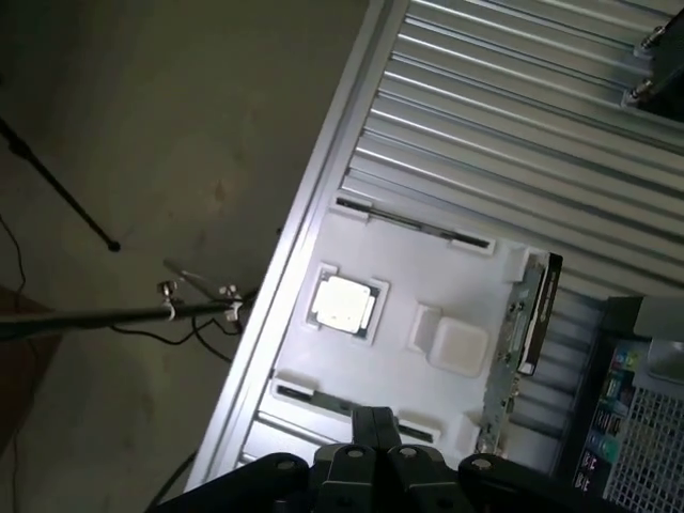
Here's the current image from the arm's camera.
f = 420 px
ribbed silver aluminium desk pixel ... <513, 118>
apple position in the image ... Not visible
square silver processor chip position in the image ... <342, 302>
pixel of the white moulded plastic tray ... <428, 267>
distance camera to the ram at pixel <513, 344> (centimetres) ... 31.3
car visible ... No
